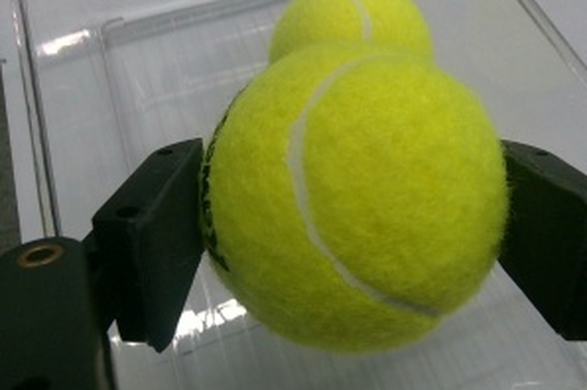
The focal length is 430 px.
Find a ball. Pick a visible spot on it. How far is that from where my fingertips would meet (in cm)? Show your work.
Where the fingertips would meet: at (337, 188), depth ~ 10.8 cm
Ball: at (359, 192), depth ~ 7.7 cm
Ahead = object depth - fingertip depth = 7.7 - 10.8 = -3.1 cm
Right of the fingertips ~ 0.3 cm
Down from the fingertips ~ 0.2 cm
Straight-line distance = sqrt(ahead**2 + right**2 + down**2) = sqrt((-3.1)**2 + 0.3**2 + 0.2**2) = 3.1 cm
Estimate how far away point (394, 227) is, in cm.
7.8
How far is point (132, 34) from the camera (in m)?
0.227
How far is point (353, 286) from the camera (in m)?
0.081
